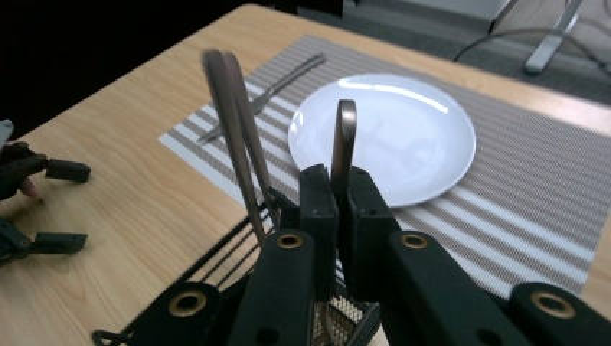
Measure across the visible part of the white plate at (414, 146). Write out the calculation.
Real size ≈ 20.2 cm
Opposite edges: (303, 102), (468, 168)
Size in pixels = √((468 - 303)² + (168 - 102)²) = 178 px
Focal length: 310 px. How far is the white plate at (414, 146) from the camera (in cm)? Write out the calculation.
Distance = focal length · real size / size in pixels = 310 · 20.2 / 178 = 35.2 cm
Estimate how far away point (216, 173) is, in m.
0.361
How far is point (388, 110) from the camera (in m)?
0.386
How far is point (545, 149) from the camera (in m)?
0.329
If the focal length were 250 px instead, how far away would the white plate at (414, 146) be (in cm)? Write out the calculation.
Distance = focal length · real size / size in pixels = 250 · 20.2 / 178 = 28.4 cm
